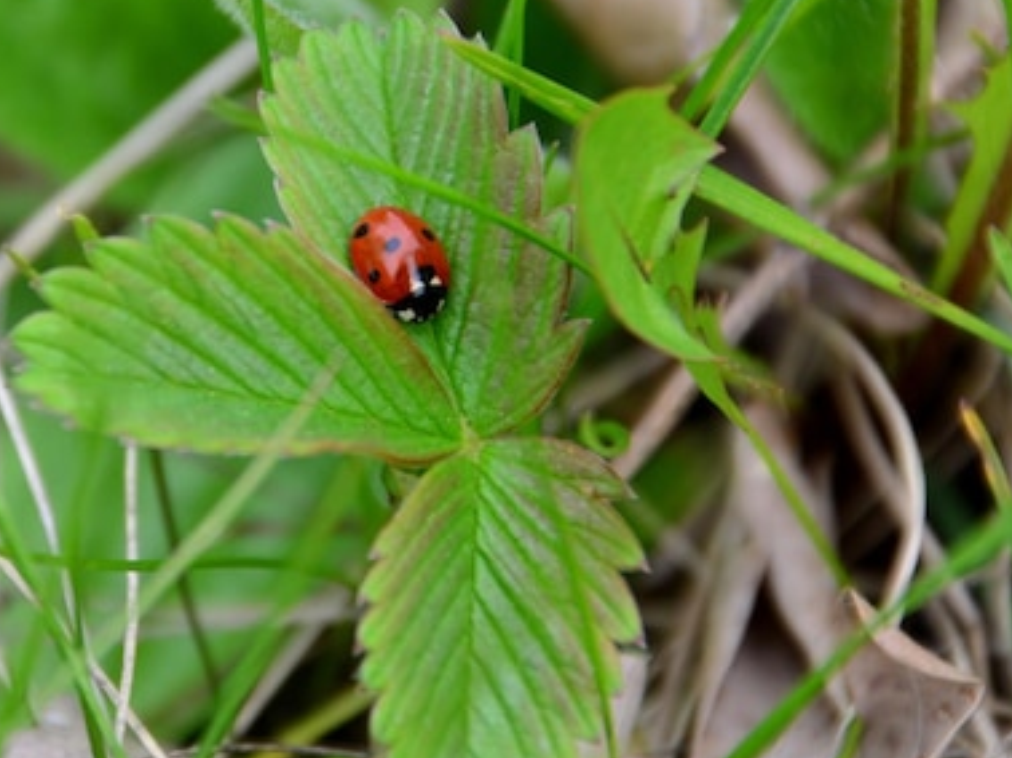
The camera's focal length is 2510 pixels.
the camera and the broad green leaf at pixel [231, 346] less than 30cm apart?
Yes
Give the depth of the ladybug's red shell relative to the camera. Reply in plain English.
Depth: 14.1cm.
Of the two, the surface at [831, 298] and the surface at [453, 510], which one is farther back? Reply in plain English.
The surface at [831, 298] is the more distant one.
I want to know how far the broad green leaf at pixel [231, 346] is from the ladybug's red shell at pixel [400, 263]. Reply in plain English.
It comes to 1.1cm.
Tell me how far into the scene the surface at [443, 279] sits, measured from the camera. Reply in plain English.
Around 14.2cm.
